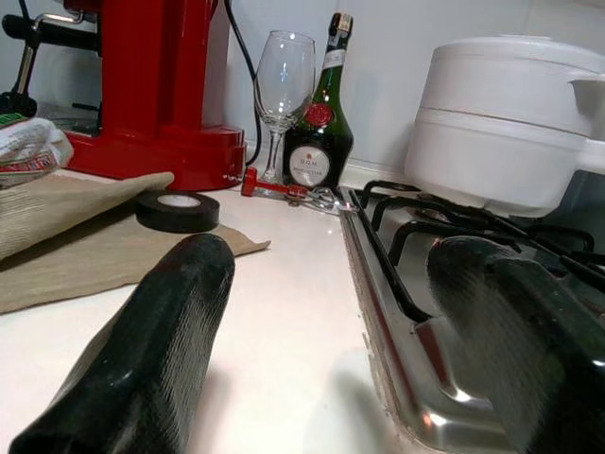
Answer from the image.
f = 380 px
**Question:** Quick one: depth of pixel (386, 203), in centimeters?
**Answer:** 40.6 centimeters.

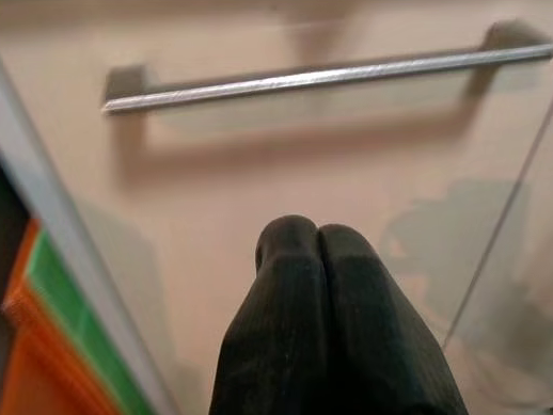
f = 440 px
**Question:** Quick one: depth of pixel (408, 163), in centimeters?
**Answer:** 31.2 centimeters.

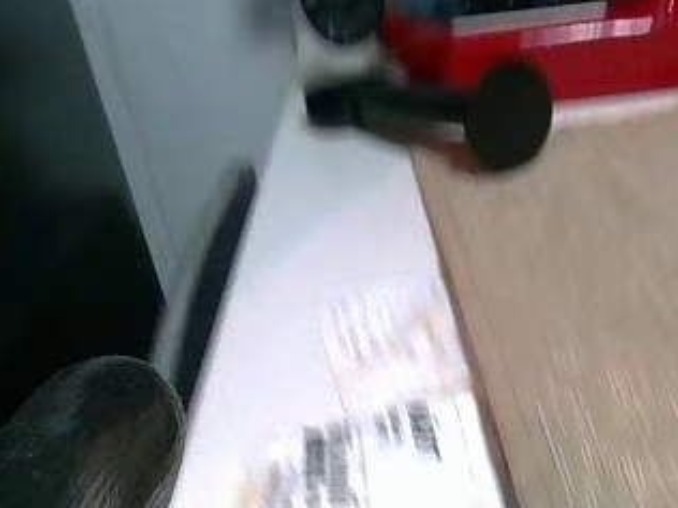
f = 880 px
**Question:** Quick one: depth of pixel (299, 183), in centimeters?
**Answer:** 42.1 centimeters.

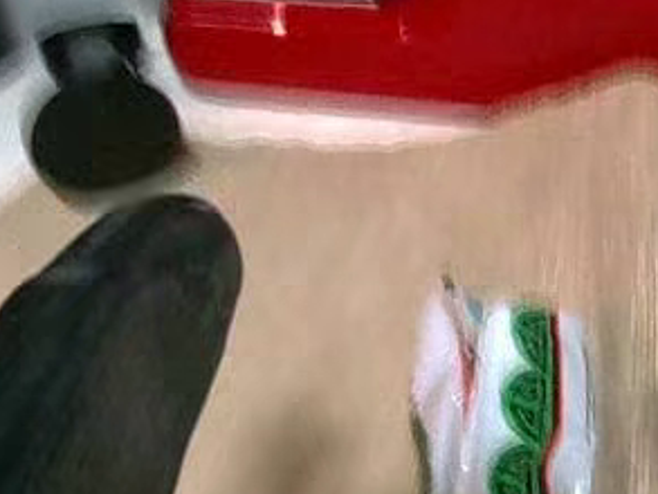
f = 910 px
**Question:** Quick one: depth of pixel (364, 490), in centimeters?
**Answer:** 19.3 centimeters.

